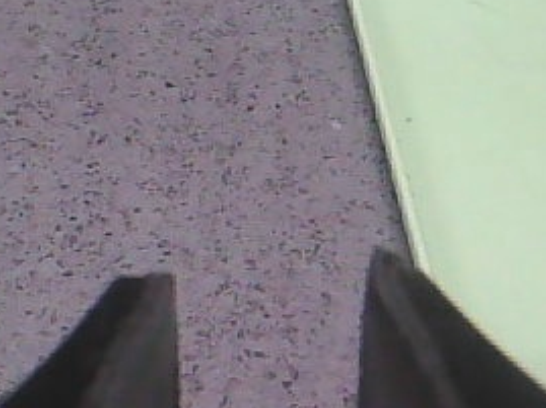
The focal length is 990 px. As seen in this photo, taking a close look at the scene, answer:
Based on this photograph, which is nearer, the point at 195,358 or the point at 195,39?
the point at 195,358

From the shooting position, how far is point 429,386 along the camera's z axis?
9.2 centimetres

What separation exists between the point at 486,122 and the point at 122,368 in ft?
0.983

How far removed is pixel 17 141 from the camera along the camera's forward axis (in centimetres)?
34.2

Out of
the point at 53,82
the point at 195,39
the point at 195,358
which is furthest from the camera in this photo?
the point at 195,39

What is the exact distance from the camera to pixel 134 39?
37.8 cm

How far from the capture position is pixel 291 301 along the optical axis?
1.048 ft

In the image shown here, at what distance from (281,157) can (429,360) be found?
0.855 feet

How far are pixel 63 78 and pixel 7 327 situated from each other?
10.2 centimetres

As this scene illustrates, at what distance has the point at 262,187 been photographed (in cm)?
34.4

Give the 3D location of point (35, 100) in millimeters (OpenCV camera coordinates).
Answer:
(-85, -37, 353)

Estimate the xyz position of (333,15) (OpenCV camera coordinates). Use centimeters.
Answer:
(2.5, -7.7, 40.1)

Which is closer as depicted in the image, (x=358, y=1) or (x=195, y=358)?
(x=195, y=358)

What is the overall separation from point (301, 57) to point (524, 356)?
14.0 cm

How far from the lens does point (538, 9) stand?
0.417 meters

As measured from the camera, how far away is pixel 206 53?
379mm

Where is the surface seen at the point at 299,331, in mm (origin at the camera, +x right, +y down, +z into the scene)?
(8, 39, 314)

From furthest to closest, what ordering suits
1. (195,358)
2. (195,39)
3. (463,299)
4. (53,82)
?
(195,39), (53,82), (463,299), (195,358)

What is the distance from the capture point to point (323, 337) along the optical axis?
313mm

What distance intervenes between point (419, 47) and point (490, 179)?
6.7 cm

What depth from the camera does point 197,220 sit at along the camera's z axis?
33.3cm

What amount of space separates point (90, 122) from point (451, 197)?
13.0cm
